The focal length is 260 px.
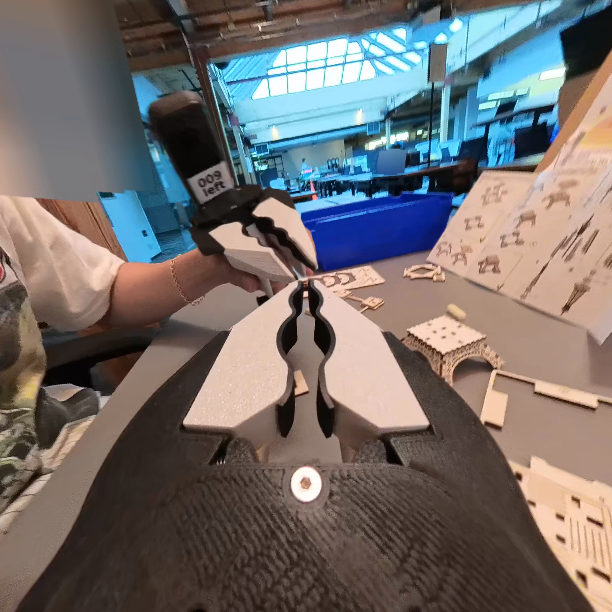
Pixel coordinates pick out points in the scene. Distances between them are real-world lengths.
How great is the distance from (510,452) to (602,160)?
0.359 metres

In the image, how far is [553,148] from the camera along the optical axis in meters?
0.364

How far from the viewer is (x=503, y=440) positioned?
0.173 metres

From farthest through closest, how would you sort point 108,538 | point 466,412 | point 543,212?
point 543,212, point 466,412, point 108,538

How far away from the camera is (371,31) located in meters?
4.084

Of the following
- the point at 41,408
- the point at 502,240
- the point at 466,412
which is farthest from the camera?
the point at 502,240

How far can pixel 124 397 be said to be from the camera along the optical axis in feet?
0.919

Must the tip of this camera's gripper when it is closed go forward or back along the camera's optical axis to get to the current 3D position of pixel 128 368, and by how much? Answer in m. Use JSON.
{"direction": "forward", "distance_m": 0.762}

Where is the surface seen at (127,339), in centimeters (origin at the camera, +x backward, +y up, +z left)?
(-47.7, -6.2, 33.1)

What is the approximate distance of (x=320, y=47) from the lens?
4.927 metres

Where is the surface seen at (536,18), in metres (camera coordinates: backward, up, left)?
(-4.630, 5.175, -4.164)

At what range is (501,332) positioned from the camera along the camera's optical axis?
10.70 inches

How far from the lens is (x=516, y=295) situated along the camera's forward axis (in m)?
0.320

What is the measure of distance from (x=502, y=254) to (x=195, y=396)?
421 millimetres

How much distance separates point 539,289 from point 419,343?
0.594ft

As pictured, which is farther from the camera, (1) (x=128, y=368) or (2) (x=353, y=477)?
(1) (x=128, y=368)

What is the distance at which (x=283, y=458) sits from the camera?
18.8 cm

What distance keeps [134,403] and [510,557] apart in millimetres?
316

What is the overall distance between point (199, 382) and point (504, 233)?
1.445ft

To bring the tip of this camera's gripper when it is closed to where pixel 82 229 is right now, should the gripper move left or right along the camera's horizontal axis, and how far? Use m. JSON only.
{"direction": "left", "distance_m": 0.638}

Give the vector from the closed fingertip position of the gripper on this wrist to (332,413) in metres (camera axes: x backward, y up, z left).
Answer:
(0.082, -0.044, -0.007)

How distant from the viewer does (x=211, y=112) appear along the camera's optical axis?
4690 mm

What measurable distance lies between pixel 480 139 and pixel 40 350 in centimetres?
473.4

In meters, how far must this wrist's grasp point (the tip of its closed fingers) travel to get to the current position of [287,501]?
0.117

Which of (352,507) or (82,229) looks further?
(82,229)

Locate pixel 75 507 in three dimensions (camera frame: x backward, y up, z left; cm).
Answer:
(-18.1, -14.2, 16.2)

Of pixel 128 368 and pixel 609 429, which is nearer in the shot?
pixel 609 429
